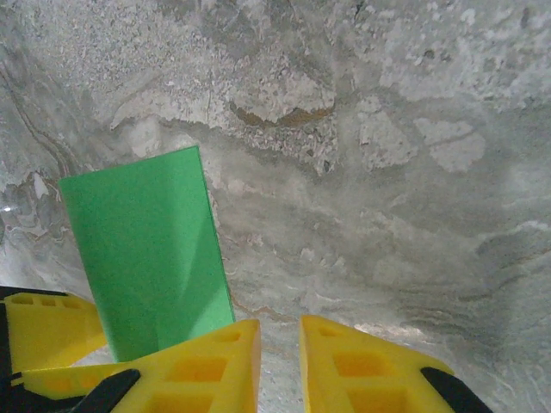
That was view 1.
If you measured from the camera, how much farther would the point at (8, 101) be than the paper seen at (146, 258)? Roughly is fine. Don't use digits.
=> Six centimetres
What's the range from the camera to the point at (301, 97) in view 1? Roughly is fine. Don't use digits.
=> Ten centimetres
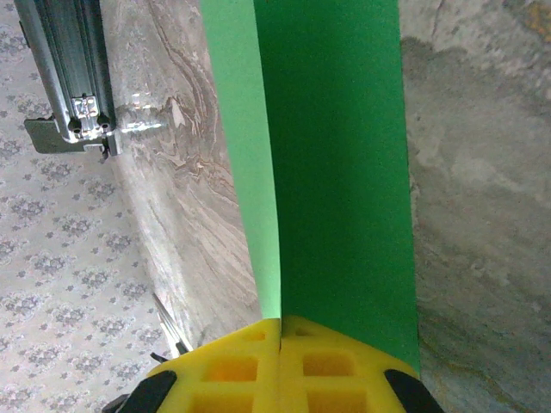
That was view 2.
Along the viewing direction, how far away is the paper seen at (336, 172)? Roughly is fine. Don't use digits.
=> Nine centimetres
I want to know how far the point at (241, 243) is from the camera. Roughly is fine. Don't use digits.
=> Eighteen centimetres
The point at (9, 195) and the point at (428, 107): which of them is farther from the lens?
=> The point at (9, 195)
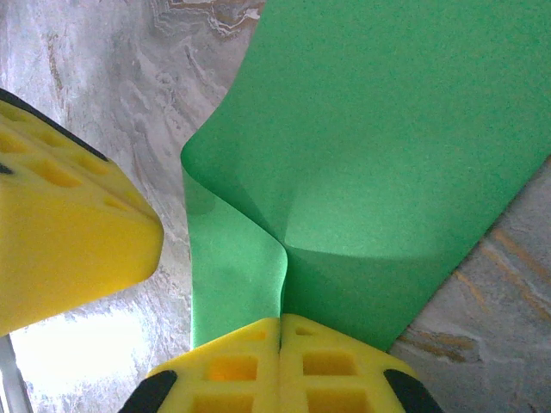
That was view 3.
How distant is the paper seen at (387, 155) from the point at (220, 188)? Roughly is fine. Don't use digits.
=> Six centimetres
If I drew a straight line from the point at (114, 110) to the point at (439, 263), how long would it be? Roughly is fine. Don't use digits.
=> Eighteen centimetres
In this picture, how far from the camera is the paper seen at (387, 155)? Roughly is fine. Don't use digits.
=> Eight centimetres
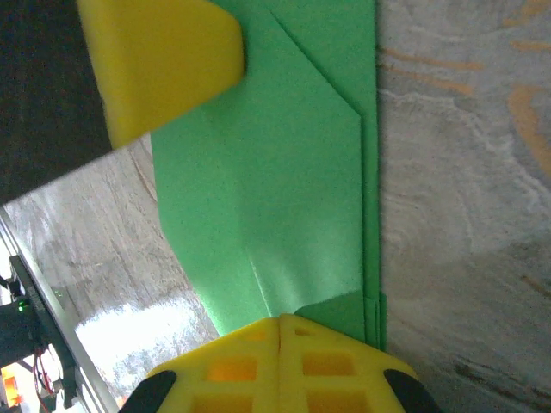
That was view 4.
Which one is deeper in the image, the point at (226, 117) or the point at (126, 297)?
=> The point at (126, 297)
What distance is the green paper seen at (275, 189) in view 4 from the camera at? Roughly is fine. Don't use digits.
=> Nine centimetres
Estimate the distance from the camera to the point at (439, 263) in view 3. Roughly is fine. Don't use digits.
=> Seven centimetres
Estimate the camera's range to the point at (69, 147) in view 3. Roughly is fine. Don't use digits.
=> Ten centimetres
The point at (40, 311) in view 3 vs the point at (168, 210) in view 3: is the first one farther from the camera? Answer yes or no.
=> No
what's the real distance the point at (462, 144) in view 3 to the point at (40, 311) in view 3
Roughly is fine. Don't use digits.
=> Ten centimetres
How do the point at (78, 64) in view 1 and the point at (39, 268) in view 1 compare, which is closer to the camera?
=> The point at (78, 64) in view 1
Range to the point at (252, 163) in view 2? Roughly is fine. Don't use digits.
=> Thirteen centimetres
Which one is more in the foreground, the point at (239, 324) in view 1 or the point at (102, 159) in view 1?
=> The point at (239, 324) in view 1
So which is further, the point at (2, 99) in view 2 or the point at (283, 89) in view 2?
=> The point at (2, 99) in view 2
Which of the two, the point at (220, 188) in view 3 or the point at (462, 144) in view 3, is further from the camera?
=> The point at (220, 188) in view 3
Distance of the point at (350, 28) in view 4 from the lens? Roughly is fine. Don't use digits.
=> Six centimetres
